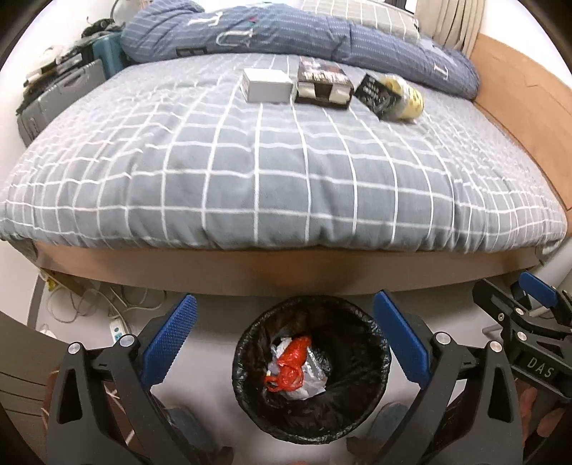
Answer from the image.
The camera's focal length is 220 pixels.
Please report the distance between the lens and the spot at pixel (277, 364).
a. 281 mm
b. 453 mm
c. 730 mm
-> b.
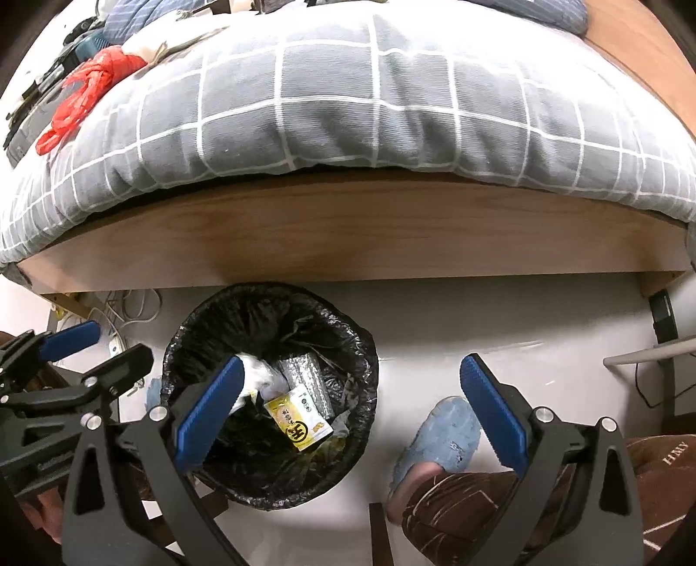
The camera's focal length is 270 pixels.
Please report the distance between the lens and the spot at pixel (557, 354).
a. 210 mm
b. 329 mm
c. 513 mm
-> c.
